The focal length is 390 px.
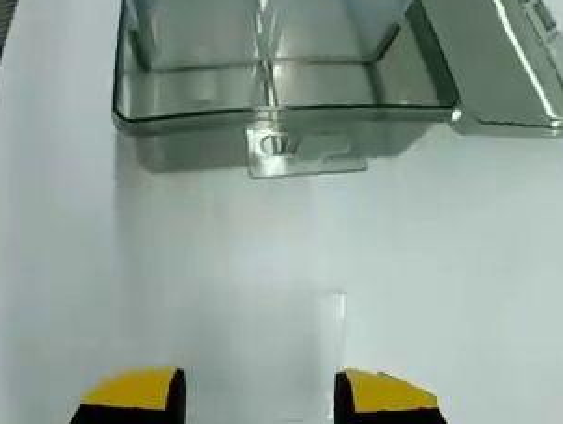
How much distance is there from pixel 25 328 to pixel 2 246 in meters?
0.035

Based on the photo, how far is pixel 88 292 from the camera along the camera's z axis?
0.134m

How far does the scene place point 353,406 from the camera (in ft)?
0.287

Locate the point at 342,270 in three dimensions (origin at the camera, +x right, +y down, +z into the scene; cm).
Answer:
(2.4, 2.3, 15.1)

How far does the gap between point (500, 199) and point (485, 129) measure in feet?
0.172

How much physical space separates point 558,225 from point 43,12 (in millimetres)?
300

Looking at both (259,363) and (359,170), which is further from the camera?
(359,170)

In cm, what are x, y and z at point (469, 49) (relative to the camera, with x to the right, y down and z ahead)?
(8.9, -7.5, 15.8)

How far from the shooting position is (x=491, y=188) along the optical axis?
17.1cm

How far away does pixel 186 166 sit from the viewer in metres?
0.147

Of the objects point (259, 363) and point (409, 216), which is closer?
point (259, 363)

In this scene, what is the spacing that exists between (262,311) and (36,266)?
92 millimetres

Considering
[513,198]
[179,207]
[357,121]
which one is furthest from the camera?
[513,198]

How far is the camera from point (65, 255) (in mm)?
136

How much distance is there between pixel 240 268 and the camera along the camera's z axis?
0.146 m

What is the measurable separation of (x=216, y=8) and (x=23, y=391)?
168mm

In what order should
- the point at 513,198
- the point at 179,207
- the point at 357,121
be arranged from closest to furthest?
the point at 357,121, the point at 179,207, the point at 513,198

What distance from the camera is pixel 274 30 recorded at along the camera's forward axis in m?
0.152

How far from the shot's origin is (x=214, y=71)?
0.539ft

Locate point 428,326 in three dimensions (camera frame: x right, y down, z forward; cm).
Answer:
(6.1, 4.7, 15.0)

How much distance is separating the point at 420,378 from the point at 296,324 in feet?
0.191

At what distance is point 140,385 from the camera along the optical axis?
9.1 cm

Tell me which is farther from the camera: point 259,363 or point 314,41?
point 314,41
